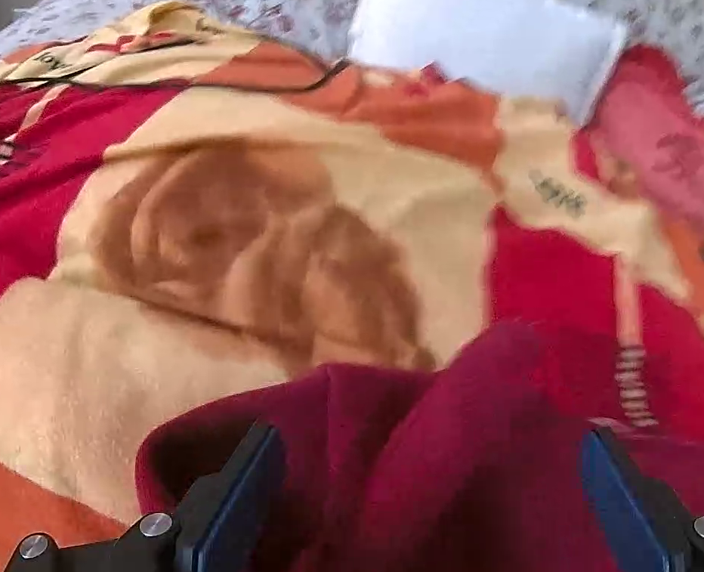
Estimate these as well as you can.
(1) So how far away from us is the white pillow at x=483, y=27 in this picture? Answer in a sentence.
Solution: In this image, the depth of the white pillow at x=483, y=27 is roughly 53.0 cm.
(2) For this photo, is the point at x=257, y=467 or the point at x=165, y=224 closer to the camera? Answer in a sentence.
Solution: Of the point at x=257, y=467 and the point at x=165, y=224, nearest the camera position is the point at x=257, y=467.
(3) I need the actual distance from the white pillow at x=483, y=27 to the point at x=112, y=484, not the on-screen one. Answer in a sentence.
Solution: As the crow flies, the white pillow at x=483, y=27 to the point at x=112, y=484 is 62.0 cm.
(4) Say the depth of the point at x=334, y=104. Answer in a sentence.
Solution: The point at x=334, y=104 has a depth from the camera of 30.8 cm.
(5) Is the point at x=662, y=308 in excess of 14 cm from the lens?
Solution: Yes.
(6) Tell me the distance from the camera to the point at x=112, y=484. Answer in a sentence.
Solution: As far as I can tell, the point at x=112, y=484 is 14.3 cm from the camera.
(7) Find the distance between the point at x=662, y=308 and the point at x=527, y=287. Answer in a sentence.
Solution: A string stretched from the point at x=662, y=308 to the point at x=527, y=287 would measure 14.6 cm.
